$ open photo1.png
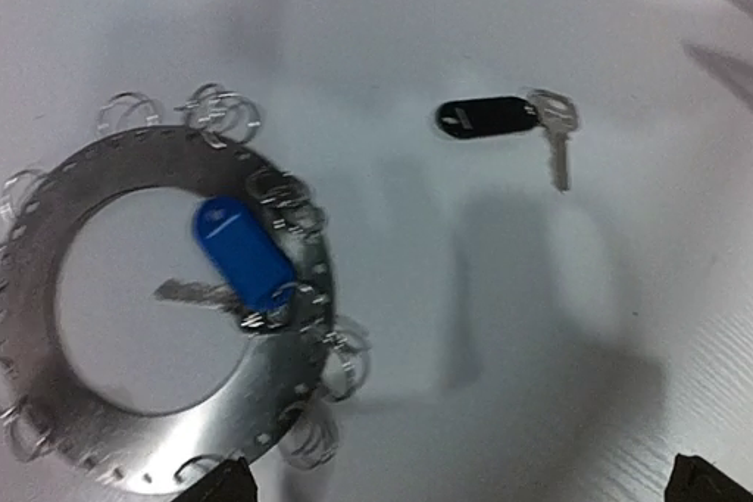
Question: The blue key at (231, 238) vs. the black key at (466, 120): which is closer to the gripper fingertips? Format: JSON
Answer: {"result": "blue key"}

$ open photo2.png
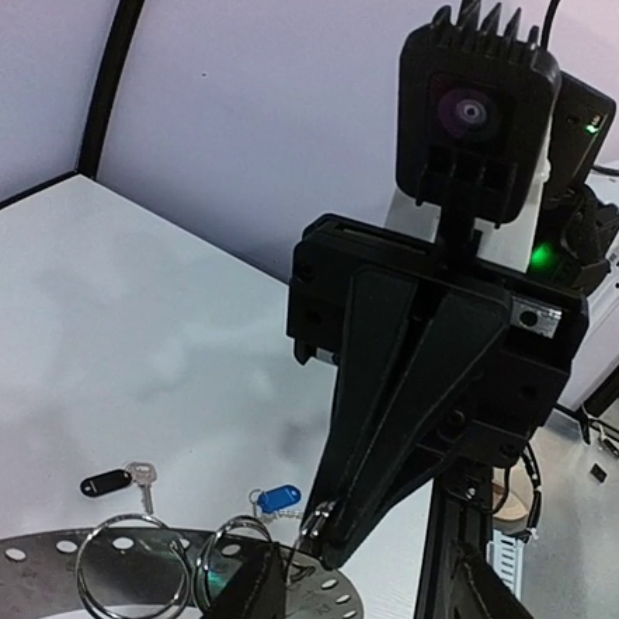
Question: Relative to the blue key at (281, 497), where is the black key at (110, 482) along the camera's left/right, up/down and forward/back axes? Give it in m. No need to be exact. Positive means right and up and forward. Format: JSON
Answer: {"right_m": -0.14, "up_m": 0.03, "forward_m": -0.07}

